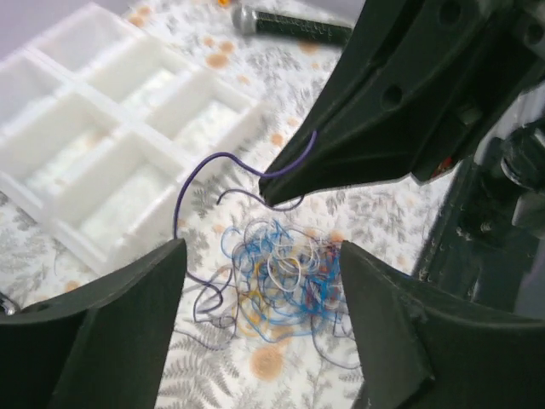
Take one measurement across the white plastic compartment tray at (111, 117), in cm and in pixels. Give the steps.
Physical size ≈ 35.3 cm
Opposite edges: (29, 214), (171, 48)
Apparent size = √((171 - 29)² + (214 - 48)²) = 218 px
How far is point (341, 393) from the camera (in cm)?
40.5
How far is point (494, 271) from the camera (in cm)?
47.5
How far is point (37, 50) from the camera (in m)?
0.52
